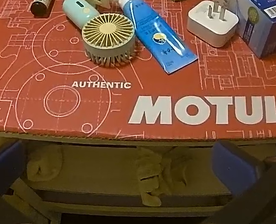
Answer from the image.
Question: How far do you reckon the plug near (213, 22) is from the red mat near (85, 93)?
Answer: About 17.9 centimeters.

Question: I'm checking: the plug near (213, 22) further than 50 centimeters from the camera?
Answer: No.

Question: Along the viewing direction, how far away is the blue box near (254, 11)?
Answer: About 34.7 centimeters.

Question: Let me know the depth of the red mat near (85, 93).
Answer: About 35.5 centimeters.

